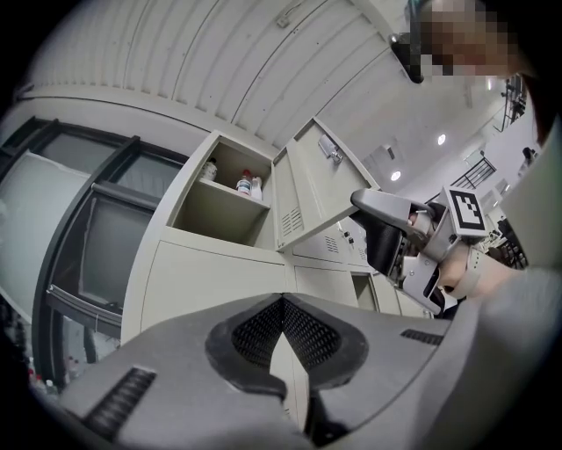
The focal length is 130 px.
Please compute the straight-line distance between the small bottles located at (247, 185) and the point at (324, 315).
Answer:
roughly 52.8 cm
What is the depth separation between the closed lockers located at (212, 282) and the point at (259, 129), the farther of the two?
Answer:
roughly 109.8 cm
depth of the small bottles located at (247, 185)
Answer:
roughly 51.9 cm
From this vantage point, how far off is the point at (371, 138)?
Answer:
roughly 120.0 cm
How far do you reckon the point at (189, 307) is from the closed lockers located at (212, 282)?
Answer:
roughly 5.5 cm
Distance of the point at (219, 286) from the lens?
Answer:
roughly 20.6 cm
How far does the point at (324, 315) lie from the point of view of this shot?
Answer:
roughly 6.8 cm
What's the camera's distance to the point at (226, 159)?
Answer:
roughly 50.6 cm
